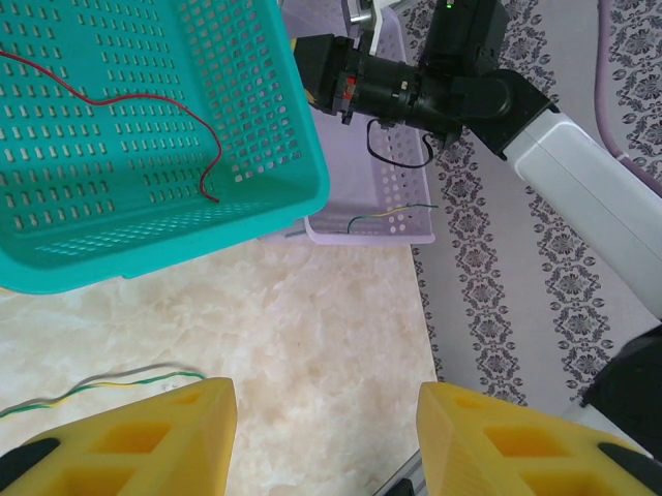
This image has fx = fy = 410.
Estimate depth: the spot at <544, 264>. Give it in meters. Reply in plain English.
From the viewpoint of this photo, the spot at <544, 264> is 0.611 m away.
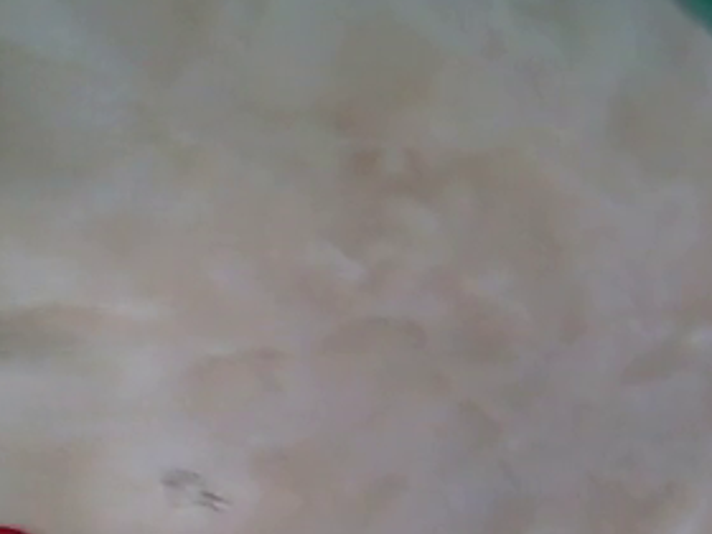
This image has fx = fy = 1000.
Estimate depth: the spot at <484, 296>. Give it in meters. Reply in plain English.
From the viewpoint of this photo, the spot at <484, 296> is 0.210 m away.
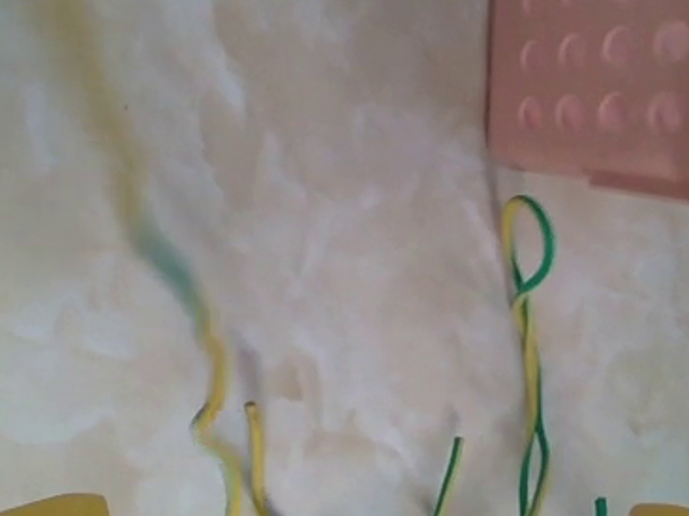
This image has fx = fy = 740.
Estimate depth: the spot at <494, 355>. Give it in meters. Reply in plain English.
From the viewpoint of this photo, the spot at <494, 355> is 0.237 m away.
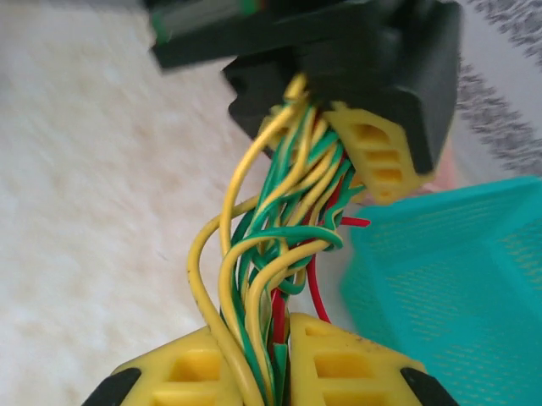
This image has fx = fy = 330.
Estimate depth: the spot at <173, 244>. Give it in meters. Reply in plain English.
From the viewpoint of this photo, the spot at <173, 244> is 0.334 m away.
